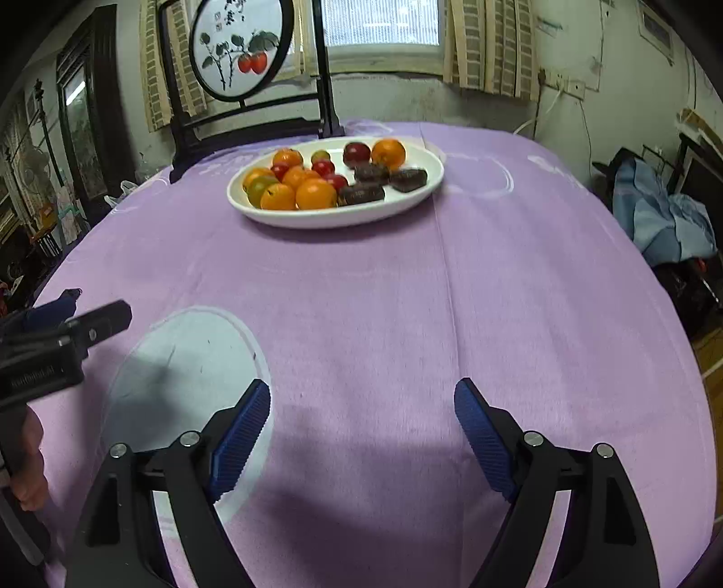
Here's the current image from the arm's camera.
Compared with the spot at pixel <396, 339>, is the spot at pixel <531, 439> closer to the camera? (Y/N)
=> Y
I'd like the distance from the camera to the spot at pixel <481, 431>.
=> 85 mm
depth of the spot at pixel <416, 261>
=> 220 mm
